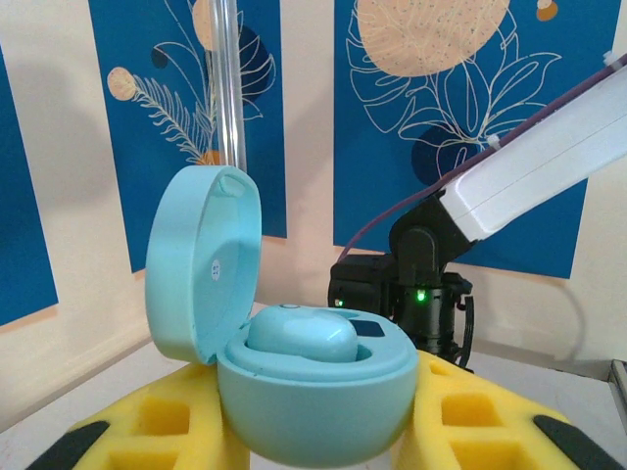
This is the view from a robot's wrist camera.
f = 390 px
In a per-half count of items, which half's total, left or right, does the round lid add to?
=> left
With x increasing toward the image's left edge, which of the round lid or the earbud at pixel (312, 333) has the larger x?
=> the round lid
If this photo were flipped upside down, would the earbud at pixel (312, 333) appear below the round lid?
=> no
